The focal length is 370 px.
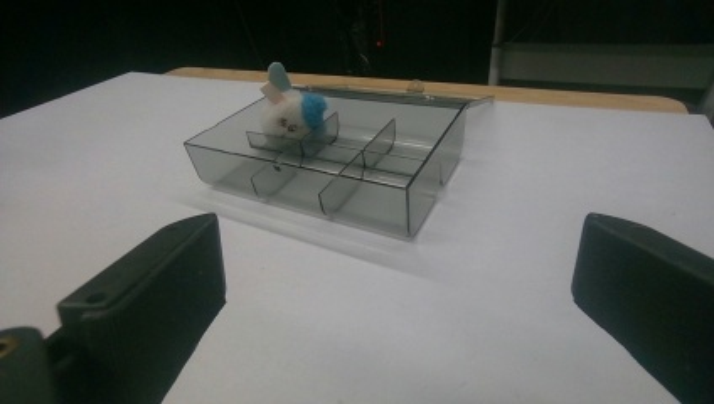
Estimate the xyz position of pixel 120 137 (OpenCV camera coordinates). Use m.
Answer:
(-0.272, -0.075, 0.419)

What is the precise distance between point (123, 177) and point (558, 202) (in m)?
0.367

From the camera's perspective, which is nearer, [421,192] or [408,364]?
[408,364]

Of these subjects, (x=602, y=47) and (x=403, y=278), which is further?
(x=602, y=47)

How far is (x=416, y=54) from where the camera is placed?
2.067 m

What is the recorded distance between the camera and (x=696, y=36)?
1519 mm

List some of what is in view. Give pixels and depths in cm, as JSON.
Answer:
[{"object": "small white plush toy", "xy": [287, 110], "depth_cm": 29.6}]

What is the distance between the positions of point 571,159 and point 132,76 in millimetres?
698

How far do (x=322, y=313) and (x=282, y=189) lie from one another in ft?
0.323

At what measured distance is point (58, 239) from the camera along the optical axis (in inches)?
10.58

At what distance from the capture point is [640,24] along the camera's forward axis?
1592mm

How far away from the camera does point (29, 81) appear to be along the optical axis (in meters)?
0.953

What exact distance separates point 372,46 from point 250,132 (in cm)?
205.6

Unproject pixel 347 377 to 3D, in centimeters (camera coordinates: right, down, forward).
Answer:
(-0.4, 7.8, 16.2)

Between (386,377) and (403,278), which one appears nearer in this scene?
(386,377)

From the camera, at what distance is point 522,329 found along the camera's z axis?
17.4 cm

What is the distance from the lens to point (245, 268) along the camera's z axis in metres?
0.225

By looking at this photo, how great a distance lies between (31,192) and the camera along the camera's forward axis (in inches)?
13.11
